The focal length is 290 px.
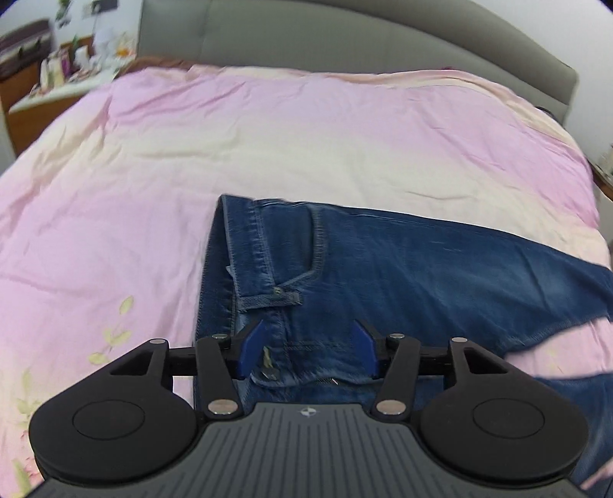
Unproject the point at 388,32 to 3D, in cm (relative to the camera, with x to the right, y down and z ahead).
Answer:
(26.1, -74.1, 70.2)

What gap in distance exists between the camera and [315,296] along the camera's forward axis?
0.272 m

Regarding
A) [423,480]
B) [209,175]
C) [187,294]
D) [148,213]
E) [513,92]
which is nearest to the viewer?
[423,480]

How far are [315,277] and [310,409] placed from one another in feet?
0.743

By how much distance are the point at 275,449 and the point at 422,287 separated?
289 millimetres

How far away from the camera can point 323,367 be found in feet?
0.764

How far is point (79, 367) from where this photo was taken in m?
0.187

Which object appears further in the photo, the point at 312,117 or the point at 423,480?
the point at 312,117

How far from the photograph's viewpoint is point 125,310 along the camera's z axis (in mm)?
238

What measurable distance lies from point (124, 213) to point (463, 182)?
0.574m

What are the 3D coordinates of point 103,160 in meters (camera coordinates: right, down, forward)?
(-0.346, -0.160, 0.366)

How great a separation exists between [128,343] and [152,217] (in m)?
0.163

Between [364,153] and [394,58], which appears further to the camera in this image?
[394,58]

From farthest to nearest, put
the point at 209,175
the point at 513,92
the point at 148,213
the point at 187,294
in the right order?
the point at 513,92, the point at 209,175, the point at 148,213, the point at 187,294

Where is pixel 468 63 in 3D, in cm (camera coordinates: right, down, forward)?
(56.5, -68.8, 72.6)

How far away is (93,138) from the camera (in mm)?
404

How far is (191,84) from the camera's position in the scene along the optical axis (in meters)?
0.535

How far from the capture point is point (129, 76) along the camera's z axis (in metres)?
0.529

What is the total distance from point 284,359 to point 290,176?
266mm

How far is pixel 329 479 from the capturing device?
4.0 cm

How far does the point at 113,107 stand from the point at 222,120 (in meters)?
0.295

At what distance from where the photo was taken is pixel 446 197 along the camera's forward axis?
446 mm
